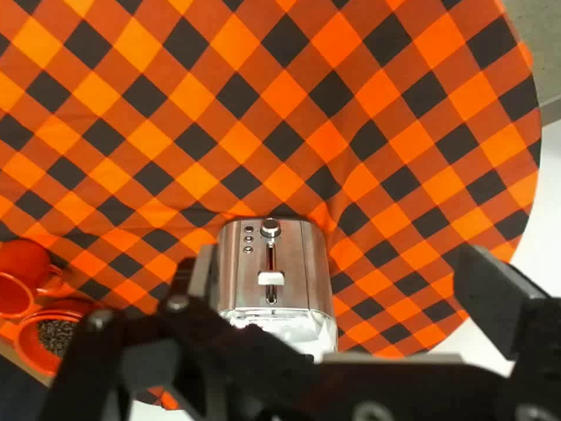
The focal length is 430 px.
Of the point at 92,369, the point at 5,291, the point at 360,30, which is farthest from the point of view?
the point at 5,291

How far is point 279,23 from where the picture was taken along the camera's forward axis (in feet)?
1.486

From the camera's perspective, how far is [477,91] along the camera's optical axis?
50.0 centimetres

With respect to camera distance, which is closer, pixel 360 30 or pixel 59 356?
pixel 360 30

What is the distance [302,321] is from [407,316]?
0.307 m

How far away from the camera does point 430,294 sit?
2.243 ft

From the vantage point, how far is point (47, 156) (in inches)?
21.46

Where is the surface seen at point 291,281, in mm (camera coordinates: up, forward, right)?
(-82, 494, 12)

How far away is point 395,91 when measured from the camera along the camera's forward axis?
0.498 m

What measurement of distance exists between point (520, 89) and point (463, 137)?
0.250 feet

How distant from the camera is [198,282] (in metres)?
0.127

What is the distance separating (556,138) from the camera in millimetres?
1150

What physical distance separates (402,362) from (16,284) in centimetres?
68.3

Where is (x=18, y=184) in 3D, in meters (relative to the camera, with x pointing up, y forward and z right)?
(0.036, 0.569, -0.358)

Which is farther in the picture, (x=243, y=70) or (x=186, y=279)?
(x=243, y=70)

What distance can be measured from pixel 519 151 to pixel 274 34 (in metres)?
0.332

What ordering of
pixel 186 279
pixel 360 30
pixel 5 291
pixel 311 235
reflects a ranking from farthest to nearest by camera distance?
pixel 5 291 > pixel 311 235 > pixel 360 30 > pixel 186 279

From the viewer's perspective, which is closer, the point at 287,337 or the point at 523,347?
the point at 523,347

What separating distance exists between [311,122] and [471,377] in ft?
1.463

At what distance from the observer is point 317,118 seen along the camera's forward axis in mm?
515

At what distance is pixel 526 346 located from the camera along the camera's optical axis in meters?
0.098

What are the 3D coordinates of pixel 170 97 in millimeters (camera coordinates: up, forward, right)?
(133, 500, -130)

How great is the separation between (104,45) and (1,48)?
0.390ft
